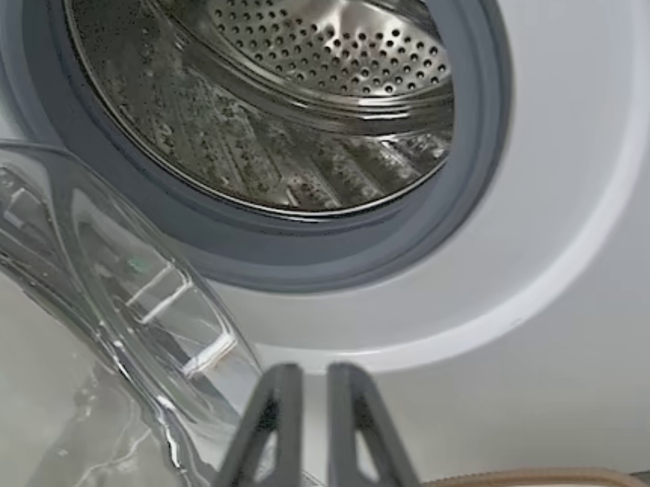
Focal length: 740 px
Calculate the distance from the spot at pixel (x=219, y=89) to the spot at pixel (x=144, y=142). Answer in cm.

29.6

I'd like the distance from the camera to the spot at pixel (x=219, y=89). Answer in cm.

89.8

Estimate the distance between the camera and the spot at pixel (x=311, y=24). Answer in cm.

84.7

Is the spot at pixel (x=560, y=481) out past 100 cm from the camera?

No

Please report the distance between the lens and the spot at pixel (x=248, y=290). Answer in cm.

59.8

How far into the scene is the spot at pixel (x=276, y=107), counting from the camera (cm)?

88.7

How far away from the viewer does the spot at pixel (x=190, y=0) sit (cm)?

86.6

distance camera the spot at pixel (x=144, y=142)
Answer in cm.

61.9

